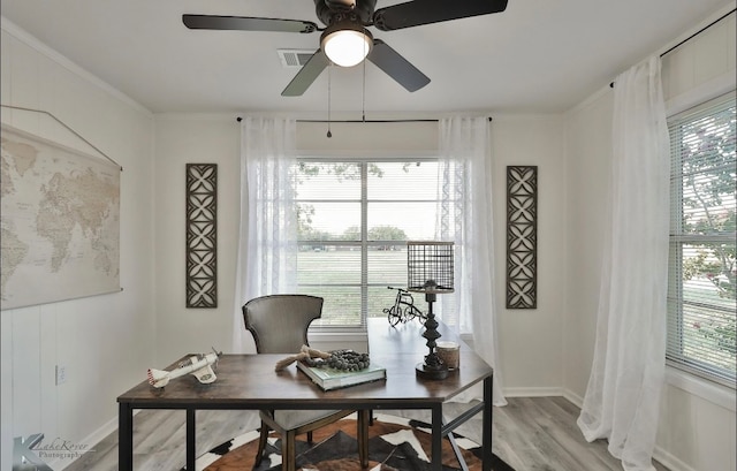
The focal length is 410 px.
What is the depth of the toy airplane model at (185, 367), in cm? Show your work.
Opposite edges: (147, 374), (217, 361)
Physical size ≈ 30.6 cm
Size in the image = sqrt((217 - 147)^2 + (374 - 361)^2) = 71 px
Distance from the camera = focal length * physical size / size in the image = 410 * 30.6 / 71 = 176.7 cm
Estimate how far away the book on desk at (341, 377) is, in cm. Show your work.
Opposite edges: (298, 369), (386, 371)
Physical size ≈ 37.3 cm
Size in the image = sqrt((386 - 298)^2 + (371 - 369)^2) = 88 px
Distance from the camera = focal length * physical size / size in the image = 410 * 37.3 / 88 = 173.8 cm
